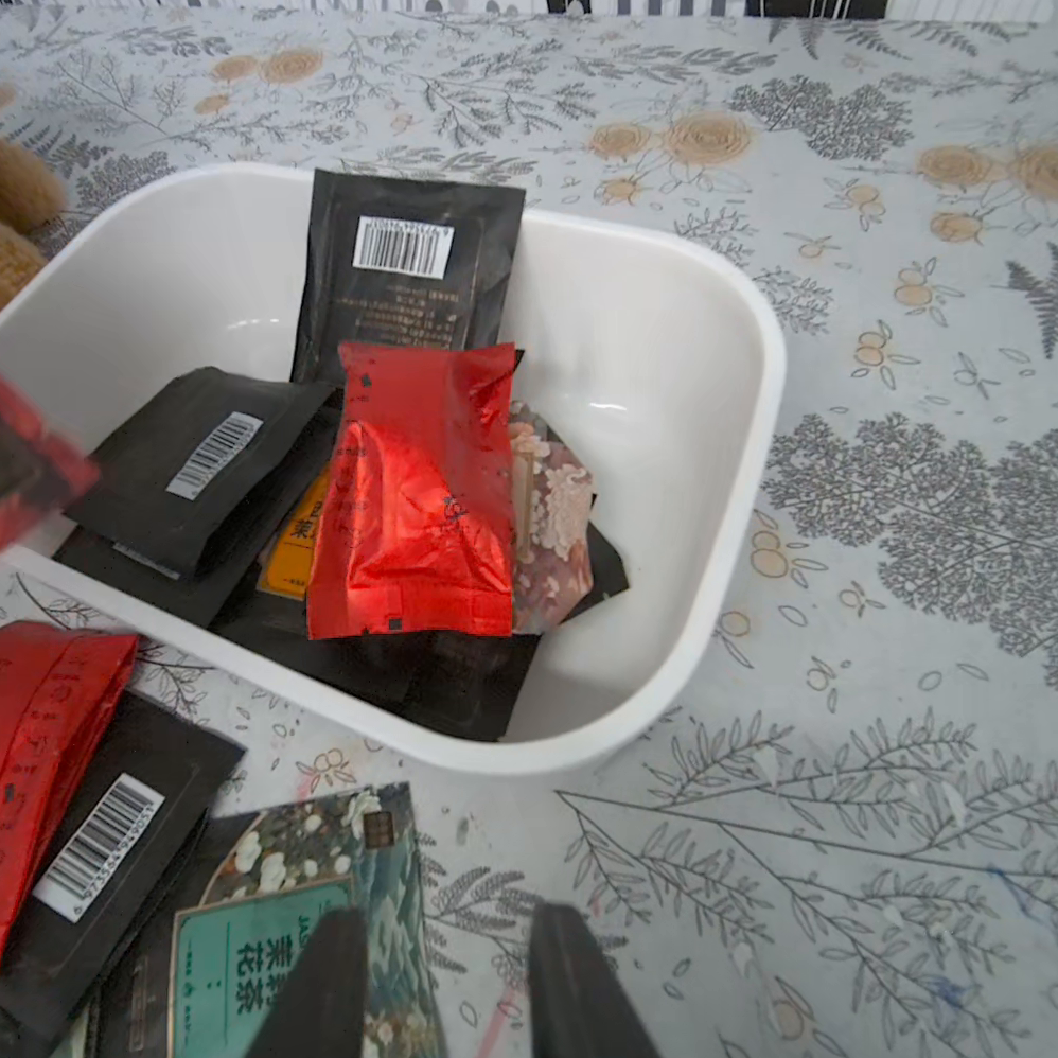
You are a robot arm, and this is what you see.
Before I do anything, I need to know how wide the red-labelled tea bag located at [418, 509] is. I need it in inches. 1.9 in
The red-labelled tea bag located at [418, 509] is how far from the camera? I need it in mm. 181 mm
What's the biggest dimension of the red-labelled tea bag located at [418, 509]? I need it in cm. 7.3 cm
